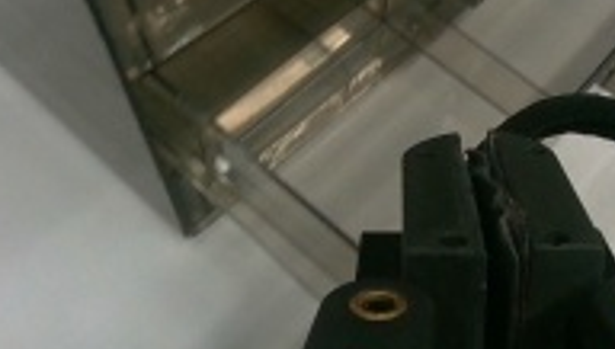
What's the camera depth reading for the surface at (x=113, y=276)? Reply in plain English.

The surface at (x=113, y=276) appears at a camera distance of 21.6 cm.

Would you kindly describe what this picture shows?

A slightly blurry close view shows a see-through, box-like structure with smoky brownish panels on a pale surface, with dark gripper parts at the lower right.

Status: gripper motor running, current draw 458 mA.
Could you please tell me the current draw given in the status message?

458 mA

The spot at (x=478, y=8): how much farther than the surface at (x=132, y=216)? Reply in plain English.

The additional distance from the camera to the spot at (x=478, y=8), beyond the surface at (x=132, y=216), is 4.1 cm.

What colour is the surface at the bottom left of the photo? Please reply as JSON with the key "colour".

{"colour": "light grey"}

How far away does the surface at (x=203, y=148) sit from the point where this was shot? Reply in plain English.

The surface at (x=203, y=148) has a depth from the camera of 17.6 cm.

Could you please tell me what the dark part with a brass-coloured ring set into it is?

It appears to be part of the gripper that the camera is mounted on.

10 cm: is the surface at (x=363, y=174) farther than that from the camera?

Yes.

